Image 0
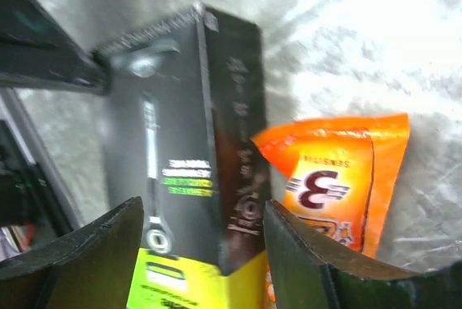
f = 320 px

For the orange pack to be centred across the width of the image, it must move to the left.
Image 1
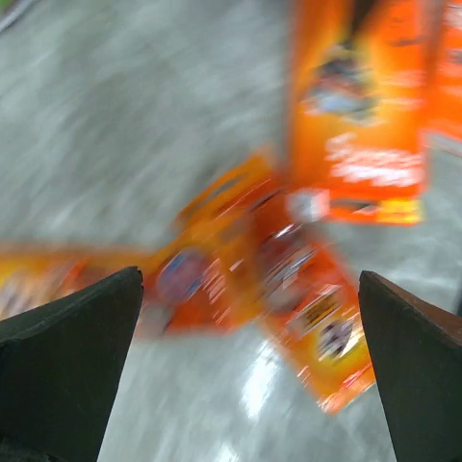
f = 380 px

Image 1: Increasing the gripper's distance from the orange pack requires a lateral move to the left.
